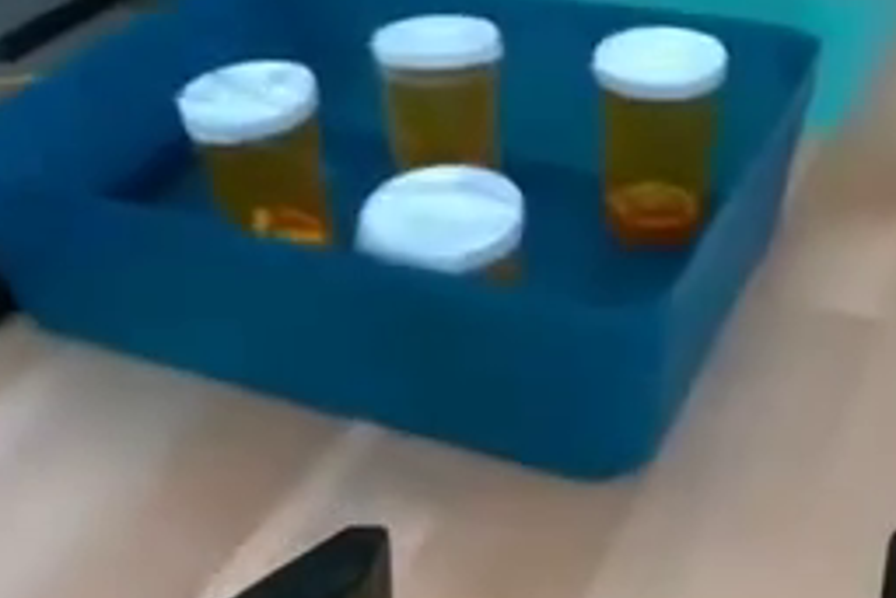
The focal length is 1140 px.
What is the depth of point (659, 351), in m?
0.29
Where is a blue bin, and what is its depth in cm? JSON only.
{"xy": [540, 368], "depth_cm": 29.9}
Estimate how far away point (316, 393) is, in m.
0.35
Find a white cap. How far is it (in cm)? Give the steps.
Location: (439, 218)
Edge pixels: (362, 218), (523, 218)
Size in pixels = 523 − 362 = 161 px
True size ≈ 4.4 cm
Distance from the camera = focal length × true size / size in pixels = 1140 × 4.4 / 161 = 31.2 cm
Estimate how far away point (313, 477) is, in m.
0.34
